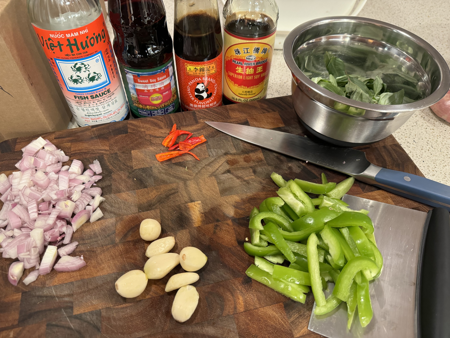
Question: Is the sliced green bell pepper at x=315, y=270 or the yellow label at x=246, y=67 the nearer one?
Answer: sliced green bell pepper

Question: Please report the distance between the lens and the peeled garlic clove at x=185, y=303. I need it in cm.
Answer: 32.8

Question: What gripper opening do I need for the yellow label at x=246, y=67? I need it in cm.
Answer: 5.3

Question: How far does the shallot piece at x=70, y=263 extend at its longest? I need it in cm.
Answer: 3.0

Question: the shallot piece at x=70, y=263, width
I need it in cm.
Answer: 1.4

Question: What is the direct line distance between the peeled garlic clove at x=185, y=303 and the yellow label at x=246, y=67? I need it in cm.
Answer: 26.6

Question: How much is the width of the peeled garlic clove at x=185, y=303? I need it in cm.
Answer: 2.0

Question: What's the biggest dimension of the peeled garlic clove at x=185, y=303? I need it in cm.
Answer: 3.2

